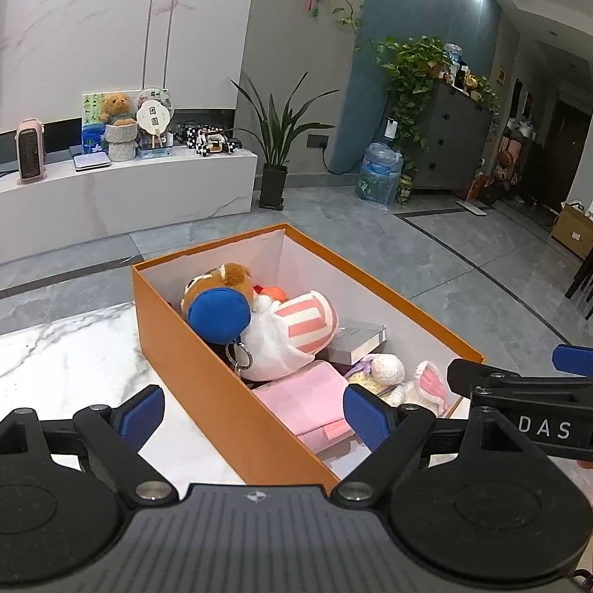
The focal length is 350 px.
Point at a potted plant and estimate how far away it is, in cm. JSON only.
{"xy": [277, 152], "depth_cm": 159.4}
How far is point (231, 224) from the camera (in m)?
1.541
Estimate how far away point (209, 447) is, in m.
0.303
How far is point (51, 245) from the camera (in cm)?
119.9
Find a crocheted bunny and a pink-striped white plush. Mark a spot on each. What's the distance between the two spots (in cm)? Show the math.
Crocheted bunny: at (387, 370), depth ≈ 29.8 cm
Pink-striped white plush: at (291, 332), depth ≈ 29.7 cm
Gap in the image plane ≈ 9.7 cm
Depth gap = 29.8 - 29.7 = 0.1 cm
Straight-line distance = √(gap in the image plane² + depth gap²) = √(9.7² + 0.1²) = 9.7 cm
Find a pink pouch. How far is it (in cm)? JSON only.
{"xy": [309, 401], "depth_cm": 29.4}
